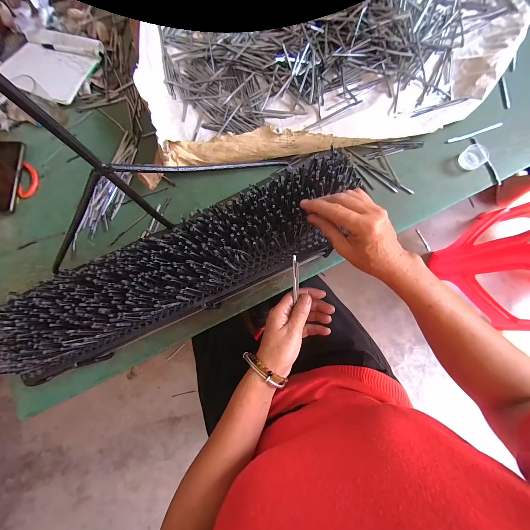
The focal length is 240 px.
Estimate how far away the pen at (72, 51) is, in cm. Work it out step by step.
Edges: (43, 47), (103, 54)
True span across the line of sight ≈ 13.9 cm
Span in pixels = √((103 - 43)² + (54 - 47)²) = 60 px
Distance from the camera = focal length × true span / span in pixels = 240 × 13.9 / 60 = 55.6 cm
